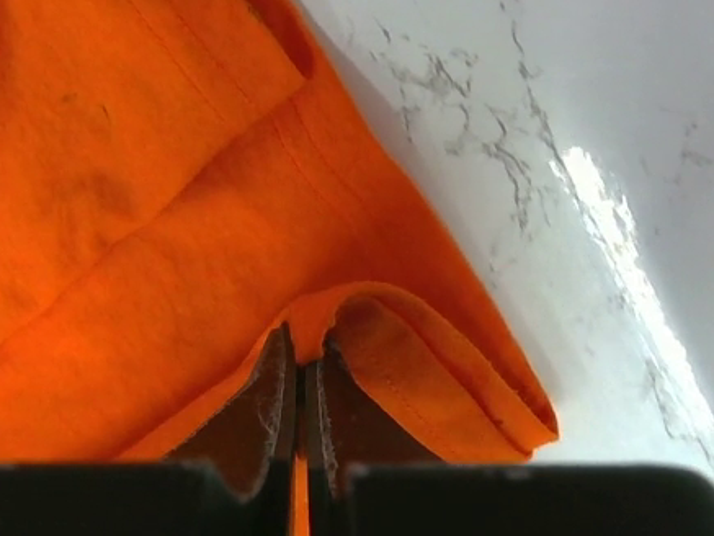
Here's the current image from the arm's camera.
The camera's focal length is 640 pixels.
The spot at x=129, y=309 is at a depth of 0.176 m.
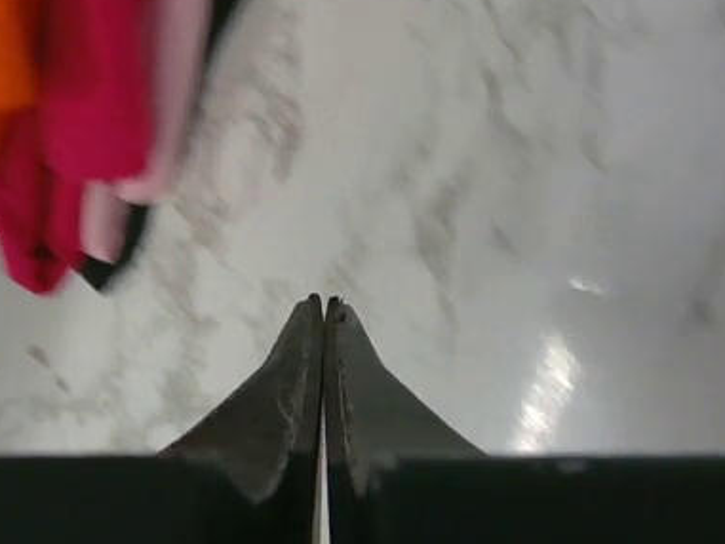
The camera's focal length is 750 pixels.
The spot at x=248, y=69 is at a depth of 0.259 m.
